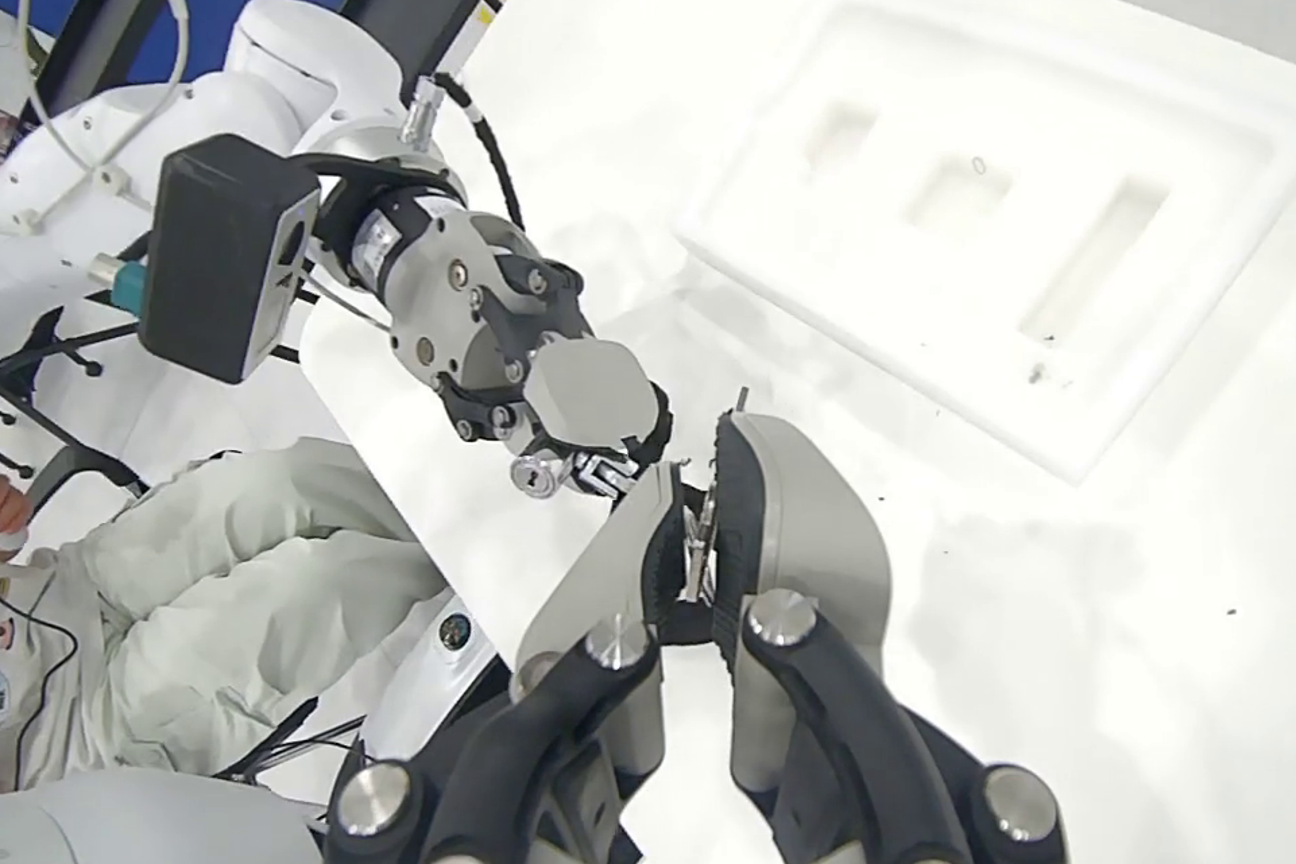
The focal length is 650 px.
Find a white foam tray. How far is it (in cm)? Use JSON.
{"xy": [1018, 214], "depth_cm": 35.2}
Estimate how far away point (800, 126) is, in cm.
41.5
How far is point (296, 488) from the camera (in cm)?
82.8
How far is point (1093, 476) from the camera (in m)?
0.34
